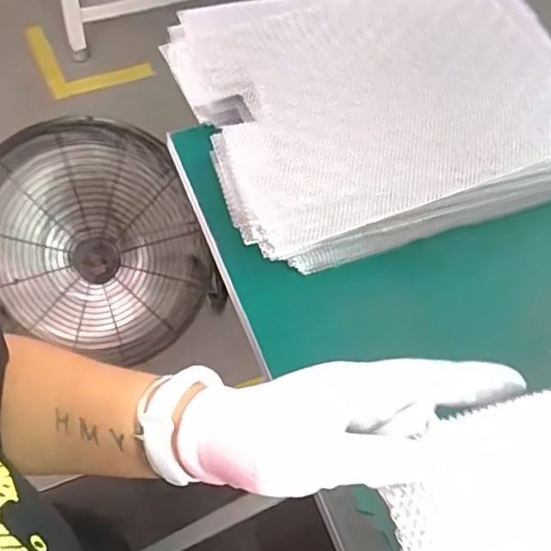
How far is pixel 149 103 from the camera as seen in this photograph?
1.737m

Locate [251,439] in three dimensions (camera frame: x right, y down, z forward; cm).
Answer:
(-1.2, 8.6, 31.3)

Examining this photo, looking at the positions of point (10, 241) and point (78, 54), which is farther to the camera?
point (78, 54)

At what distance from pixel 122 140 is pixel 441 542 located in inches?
37.77

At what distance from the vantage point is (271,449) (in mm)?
309

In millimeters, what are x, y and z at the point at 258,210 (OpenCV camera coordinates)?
(-15, -51, 525)

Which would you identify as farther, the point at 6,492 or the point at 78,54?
the point at 78,54

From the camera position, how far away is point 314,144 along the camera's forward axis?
1.834ft

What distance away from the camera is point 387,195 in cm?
54.7

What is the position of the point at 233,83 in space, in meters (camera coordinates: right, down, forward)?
(-0.041, -0.171, 0.594)

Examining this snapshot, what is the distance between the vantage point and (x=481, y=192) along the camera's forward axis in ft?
1.879

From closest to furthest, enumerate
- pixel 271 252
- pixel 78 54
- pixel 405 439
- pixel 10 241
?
1. pixel 405 439
2. pixel 271 252
3. pixel 10 241
4. pixel 78 54

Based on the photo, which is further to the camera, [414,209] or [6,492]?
[414,209]

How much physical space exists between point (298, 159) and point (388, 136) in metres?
0.087

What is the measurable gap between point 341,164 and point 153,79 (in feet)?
4.281

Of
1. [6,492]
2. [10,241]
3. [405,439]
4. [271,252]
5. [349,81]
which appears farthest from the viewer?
[10,241]

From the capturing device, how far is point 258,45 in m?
0.618

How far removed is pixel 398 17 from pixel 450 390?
462 mm

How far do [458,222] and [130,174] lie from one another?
2.148 ft

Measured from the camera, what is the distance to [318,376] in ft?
1.050

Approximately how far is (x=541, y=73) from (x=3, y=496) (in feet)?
1.972

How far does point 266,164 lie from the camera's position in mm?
539

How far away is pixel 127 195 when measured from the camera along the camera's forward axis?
43.23 inches
